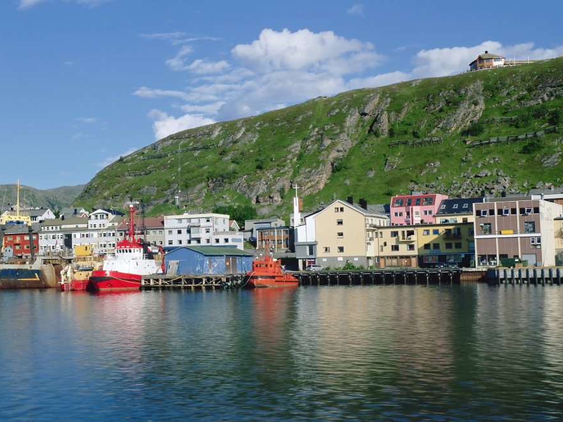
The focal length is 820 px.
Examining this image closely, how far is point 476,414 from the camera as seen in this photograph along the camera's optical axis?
23.2m

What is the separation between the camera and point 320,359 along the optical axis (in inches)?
1316

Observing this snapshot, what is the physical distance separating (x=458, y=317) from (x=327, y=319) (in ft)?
24.8

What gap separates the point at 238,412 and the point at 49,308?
1620 inches

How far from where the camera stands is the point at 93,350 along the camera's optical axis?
36.6 metres

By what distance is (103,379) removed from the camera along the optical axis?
96.3ft

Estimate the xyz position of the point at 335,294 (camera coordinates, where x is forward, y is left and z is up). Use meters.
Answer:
(76.23, -4.80, -7.65)

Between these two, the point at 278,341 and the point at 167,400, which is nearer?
the point at 167,400

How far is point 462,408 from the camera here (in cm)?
2402

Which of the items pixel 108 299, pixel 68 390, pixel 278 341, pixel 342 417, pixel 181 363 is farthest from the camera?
pixel 108 299

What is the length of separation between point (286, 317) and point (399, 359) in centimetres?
1991

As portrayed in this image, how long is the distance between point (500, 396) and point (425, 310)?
29.6 metres

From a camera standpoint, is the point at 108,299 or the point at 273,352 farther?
the point at 108,299

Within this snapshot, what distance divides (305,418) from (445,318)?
27.6 metres

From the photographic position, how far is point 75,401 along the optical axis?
25.3 meters

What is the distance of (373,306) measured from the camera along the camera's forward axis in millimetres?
59624

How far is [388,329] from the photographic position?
43.4 m

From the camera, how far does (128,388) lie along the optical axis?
1084 inches

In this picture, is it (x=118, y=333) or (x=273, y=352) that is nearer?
(x=273, y=352)

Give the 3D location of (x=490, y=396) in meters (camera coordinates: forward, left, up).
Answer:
(25.69, -6.26, -5.63)

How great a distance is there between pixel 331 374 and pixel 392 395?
4.54 metres

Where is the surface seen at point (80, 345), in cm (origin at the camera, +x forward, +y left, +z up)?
(3840, 963, -646)

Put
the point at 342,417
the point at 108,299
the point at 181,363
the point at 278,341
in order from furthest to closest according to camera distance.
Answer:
1. the point at 108,299
2. the point at 278,341
3. the point at 181,363
4. the point at 342,417
